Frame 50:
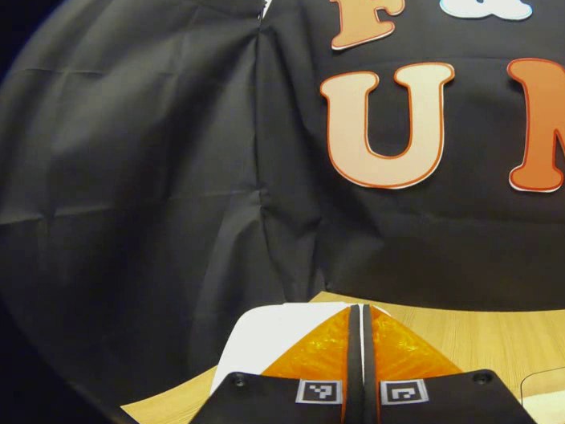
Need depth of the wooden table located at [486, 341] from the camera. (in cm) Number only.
37.5

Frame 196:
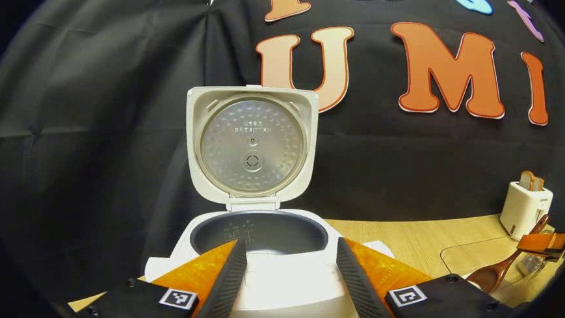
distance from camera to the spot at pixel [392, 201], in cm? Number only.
56.2

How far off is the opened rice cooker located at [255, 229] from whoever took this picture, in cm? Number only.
38.5

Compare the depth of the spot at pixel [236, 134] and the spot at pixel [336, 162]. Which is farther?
spot at pixel [336, 162]

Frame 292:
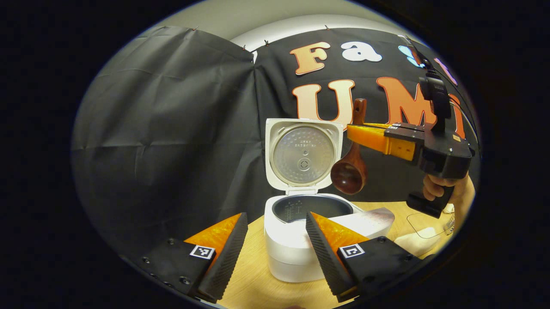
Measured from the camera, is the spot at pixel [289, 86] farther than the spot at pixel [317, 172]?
yes

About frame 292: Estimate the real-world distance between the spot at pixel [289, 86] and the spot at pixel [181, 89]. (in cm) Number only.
59.7

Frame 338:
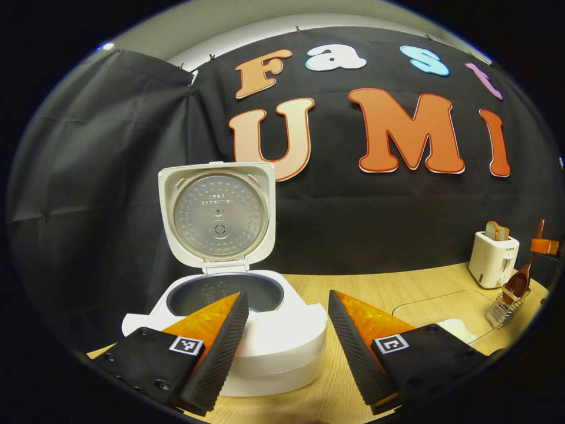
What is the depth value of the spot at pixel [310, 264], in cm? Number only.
63.2

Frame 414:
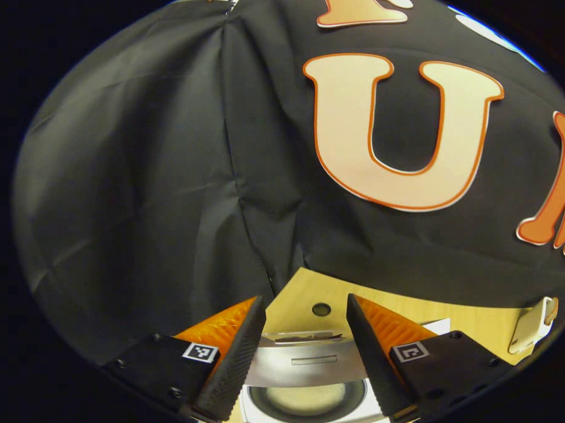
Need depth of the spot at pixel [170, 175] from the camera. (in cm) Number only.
43.7

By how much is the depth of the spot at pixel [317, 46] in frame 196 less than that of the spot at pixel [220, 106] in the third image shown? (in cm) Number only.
10.0

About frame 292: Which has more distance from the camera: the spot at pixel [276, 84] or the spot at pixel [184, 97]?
spot at pixel [276, 84]

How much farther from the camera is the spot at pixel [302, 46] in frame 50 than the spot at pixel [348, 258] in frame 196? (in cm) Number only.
55.1

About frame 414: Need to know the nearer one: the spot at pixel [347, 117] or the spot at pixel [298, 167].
spot at pixel [347, 117]

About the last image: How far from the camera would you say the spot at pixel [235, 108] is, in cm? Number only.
45.8

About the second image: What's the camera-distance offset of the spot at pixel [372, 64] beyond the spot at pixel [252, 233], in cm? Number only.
9.0

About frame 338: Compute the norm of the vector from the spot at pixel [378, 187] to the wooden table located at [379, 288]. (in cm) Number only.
35.2

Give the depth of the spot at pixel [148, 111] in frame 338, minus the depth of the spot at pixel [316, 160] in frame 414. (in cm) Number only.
15.5

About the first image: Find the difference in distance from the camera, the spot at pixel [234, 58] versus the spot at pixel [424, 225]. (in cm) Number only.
23.3

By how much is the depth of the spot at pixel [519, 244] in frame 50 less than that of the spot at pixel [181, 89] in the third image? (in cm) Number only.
9.4

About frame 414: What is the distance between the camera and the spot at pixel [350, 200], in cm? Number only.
38.0

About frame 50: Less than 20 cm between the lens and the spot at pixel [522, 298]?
no

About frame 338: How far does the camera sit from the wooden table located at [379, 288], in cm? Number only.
48.8

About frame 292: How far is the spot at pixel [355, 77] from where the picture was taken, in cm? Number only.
46.3

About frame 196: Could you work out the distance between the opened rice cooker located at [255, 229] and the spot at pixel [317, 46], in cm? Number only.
58.7

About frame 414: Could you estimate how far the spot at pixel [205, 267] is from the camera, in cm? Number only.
56.8

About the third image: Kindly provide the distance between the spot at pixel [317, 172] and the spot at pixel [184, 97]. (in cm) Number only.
66.0

